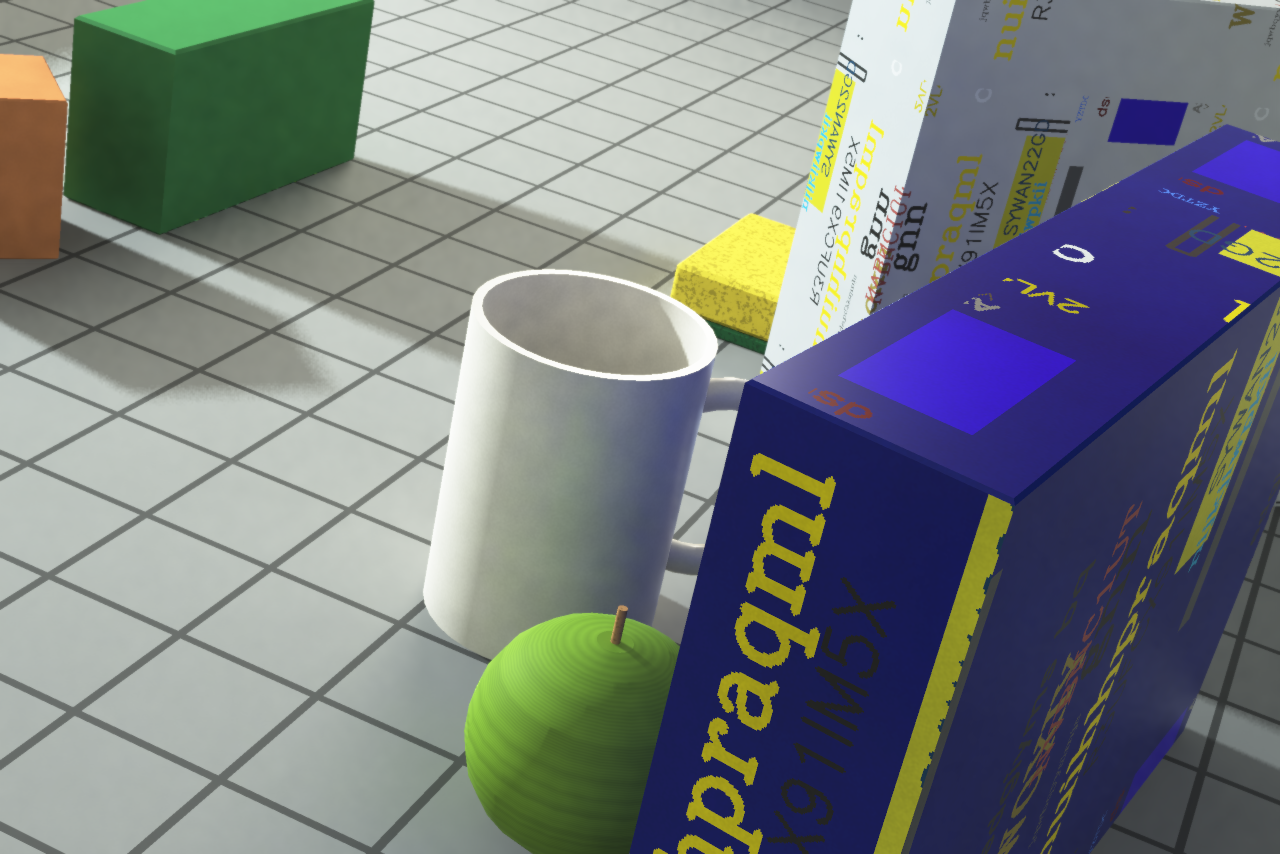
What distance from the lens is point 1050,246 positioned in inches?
16.43

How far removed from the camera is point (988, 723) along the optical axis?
0.354m

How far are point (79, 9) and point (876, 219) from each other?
0.580 meters

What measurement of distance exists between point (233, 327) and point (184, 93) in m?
0.109

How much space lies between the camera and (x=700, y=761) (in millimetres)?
355

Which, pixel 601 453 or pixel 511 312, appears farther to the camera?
pixel 511 312

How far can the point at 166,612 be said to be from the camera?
557mm

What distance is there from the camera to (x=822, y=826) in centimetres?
34.4

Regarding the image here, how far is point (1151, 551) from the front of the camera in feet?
1.394

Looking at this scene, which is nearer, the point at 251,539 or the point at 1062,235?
the point at 1062,235

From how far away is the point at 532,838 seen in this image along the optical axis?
0.470 metres

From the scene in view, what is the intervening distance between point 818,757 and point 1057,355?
0.295 feet

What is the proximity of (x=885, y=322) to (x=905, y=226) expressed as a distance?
27.3 centimetres

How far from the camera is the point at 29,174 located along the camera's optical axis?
0.731 meters

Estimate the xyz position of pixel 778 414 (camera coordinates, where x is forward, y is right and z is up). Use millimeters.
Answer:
(323, 24, 2)

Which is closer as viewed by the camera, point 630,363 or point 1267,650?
point 630,363

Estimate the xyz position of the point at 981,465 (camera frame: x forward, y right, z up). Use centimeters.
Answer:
(31.3, 5.6, -0.6)
